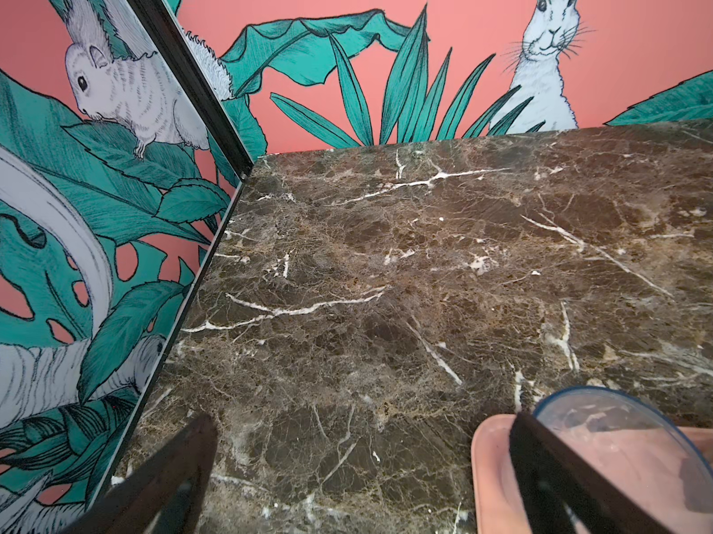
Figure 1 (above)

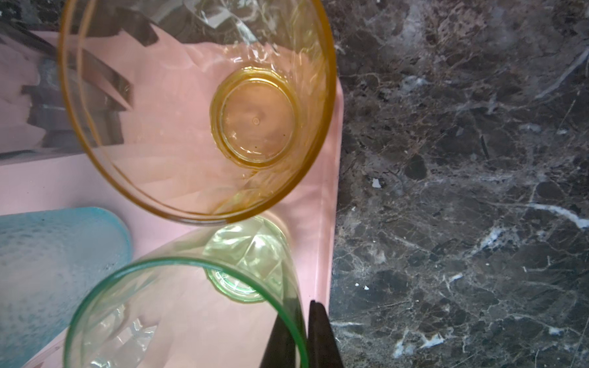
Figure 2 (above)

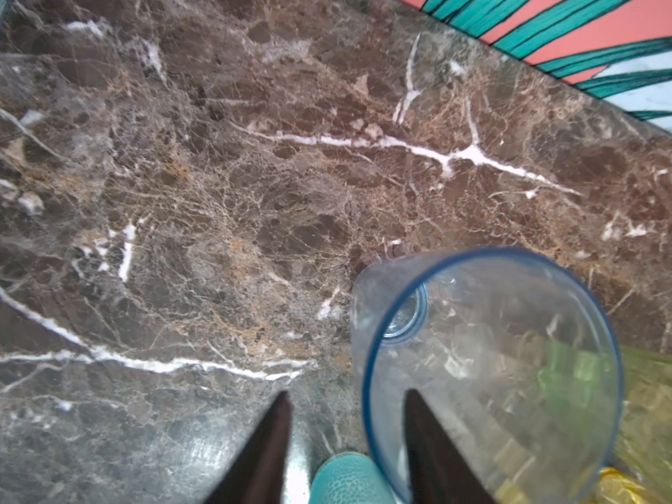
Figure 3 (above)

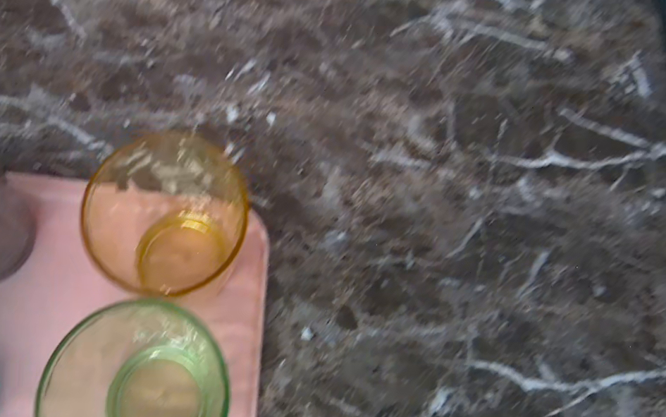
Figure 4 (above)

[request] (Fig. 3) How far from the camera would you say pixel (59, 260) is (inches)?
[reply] 8.2
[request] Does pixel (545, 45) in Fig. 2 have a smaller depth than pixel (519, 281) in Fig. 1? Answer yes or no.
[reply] yes
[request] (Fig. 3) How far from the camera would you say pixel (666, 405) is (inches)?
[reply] 9.6
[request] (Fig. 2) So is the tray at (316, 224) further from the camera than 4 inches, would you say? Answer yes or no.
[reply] yes
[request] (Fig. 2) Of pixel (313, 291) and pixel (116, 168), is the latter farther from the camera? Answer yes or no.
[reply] no
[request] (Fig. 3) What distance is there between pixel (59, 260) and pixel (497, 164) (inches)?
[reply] 13.4
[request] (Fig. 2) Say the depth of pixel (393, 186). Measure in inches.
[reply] 6.4
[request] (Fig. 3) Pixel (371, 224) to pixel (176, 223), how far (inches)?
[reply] 5.8
